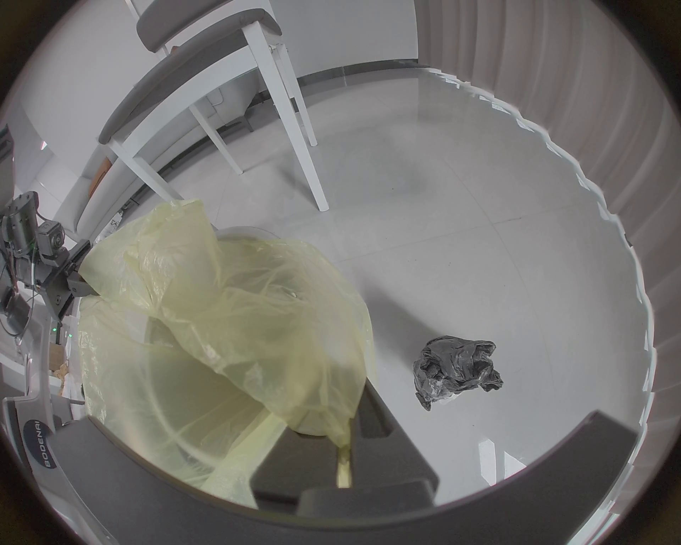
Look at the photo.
500 millimeters — is pixel 402,399 closer than that to the camera?
=> Yes.
distance camera pixel 407,297
(Unit: millimetres)
=> 343
Say how far pixel 472,228 is from pixel 263,222. (Unit: millimetres)
=> 558
